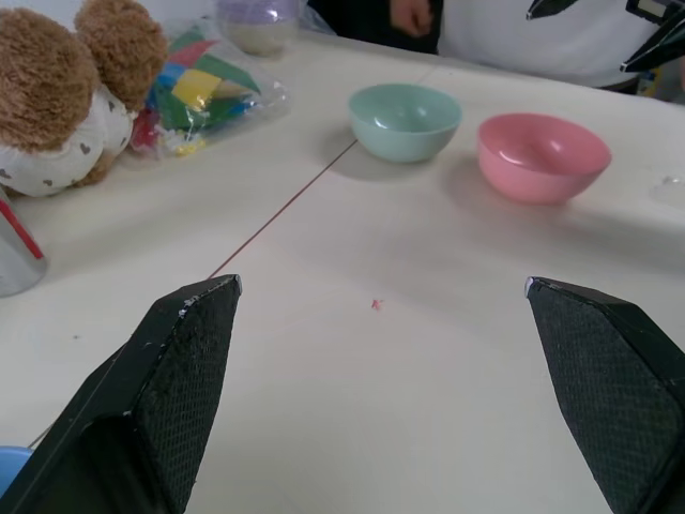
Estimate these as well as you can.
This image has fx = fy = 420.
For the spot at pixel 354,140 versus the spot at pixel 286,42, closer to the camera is the spot at pixel 354,140.
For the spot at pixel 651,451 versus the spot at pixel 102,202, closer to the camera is the spot at pixel 651,451.
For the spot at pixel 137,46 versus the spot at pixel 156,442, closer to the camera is the spot at pixel 156,442.
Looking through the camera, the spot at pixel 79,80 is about 0.297 m away.
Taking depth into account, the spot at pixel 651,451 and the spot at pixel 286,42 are 0.635 m apart.
